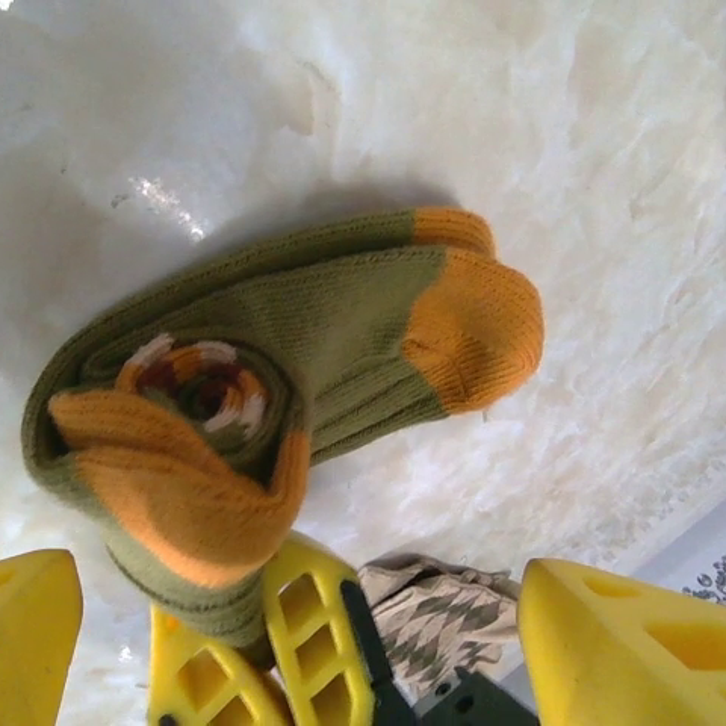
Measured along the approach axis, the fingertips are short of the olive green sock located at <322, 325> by 0.062 m.
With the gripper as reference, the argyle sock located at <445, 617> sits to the right.
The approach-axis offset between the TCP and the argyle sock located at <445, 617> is 0.188 m.
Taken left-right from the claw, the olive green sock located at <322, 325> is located 0.005 m to the right.
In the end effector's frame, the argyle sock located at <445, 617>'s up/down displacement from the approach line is 0.222 m down.
